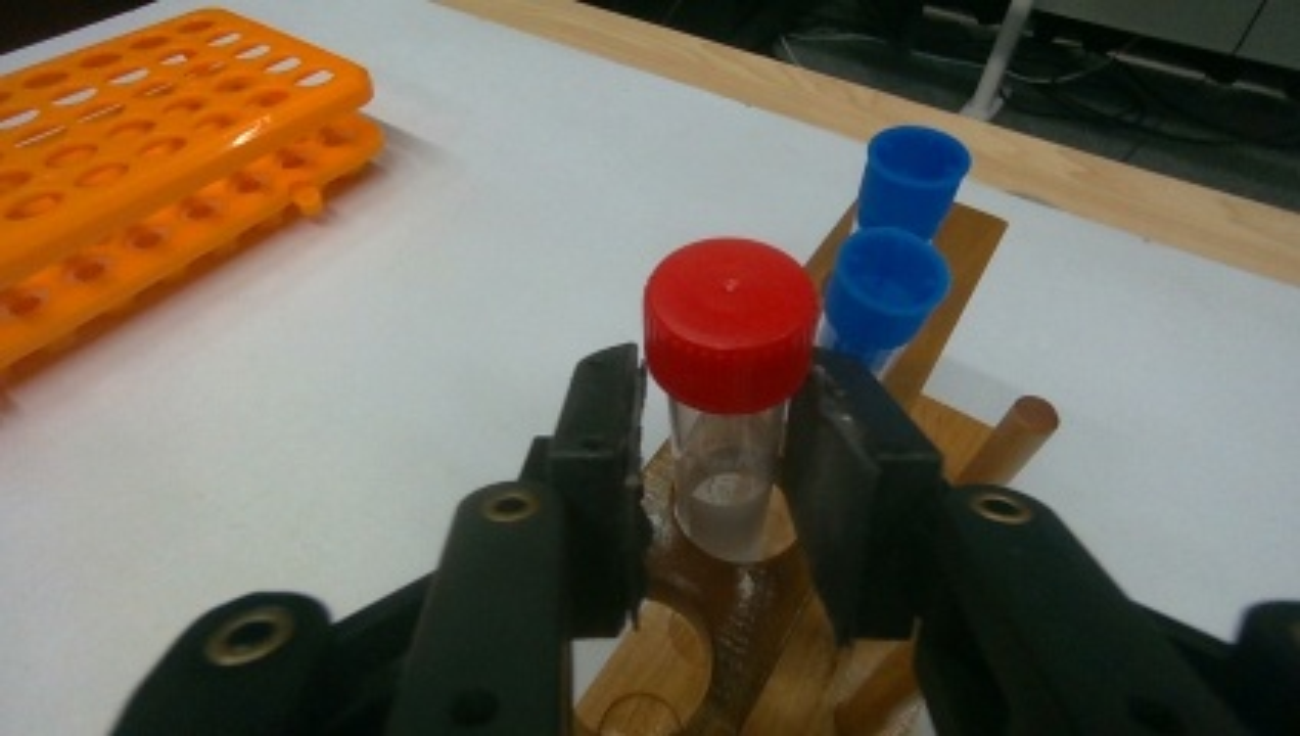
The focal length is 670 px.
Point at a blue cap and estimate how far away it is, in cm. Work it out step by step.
Position in the image: (887, 289)
Opposite edges: (831, 275), (929, 312)
Size in pixels = √((929 - 831)² + (312 - 275)²) = 105 px
Actual size ≈ 1.5 cm
Distance from the camera = focal length · actual size / size in pixels = 670 · 1.5 / 105 = 9.6 cm
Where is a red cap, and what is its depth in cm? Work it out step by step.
Position in the image: (728, 289)
Opposite edges: (731, 240), (731, 412)
Size in pixels = 412 - 240 = 172 px
Actual size ≈ 1.8 cm
Distance from the camera = focal length · actual size / size in pixels = 670 · 1.8 / 172 = 7.0 cm
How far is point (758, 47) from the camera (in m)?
1.70
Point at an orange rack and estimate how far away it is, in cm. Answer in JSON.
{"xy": [188, 130], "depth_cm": 25.7}
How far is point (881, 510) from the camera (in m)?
0.07
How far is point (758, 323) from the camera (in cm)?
6.4
